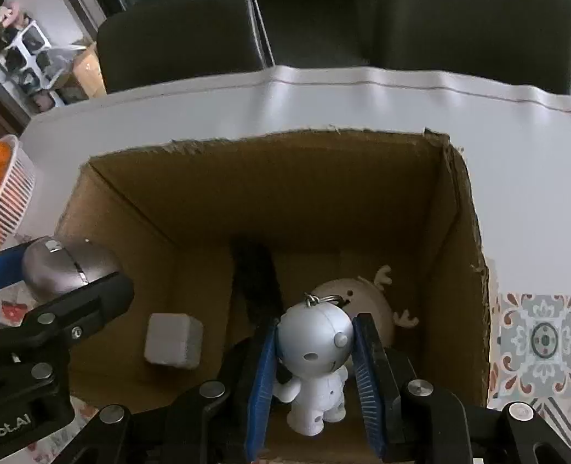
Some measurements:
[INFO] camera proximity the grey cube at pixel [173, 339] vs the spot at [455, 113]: grey cube at pixel [173, 339]
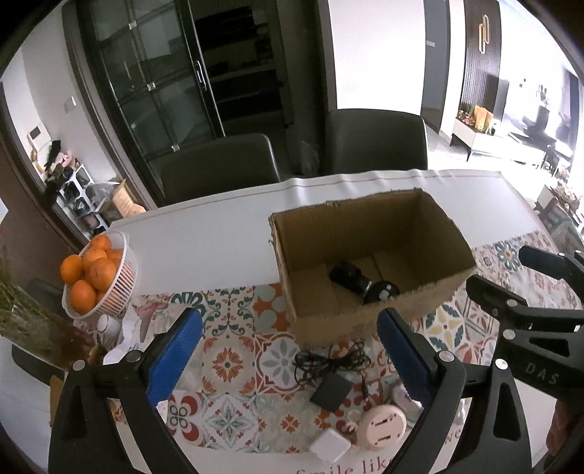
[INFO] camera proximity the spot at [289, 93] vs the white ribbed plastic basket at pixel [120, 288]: white ribbed plastic basket at pixel [120, 288]
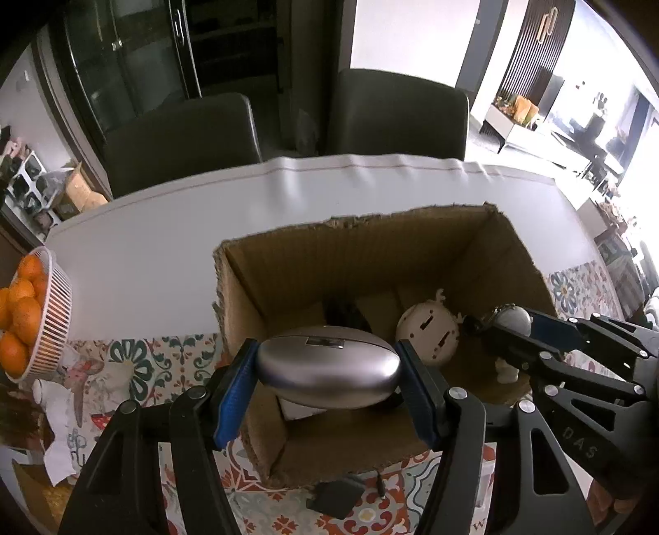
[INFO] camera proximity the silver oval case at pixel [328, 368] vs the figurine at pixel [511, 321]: silver oval case
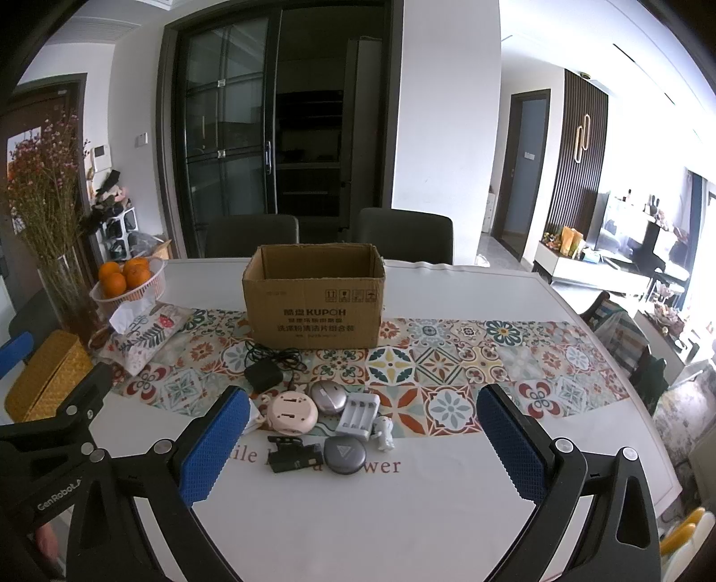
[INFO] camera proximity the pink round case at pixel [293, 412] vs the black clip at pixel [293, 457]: black clip
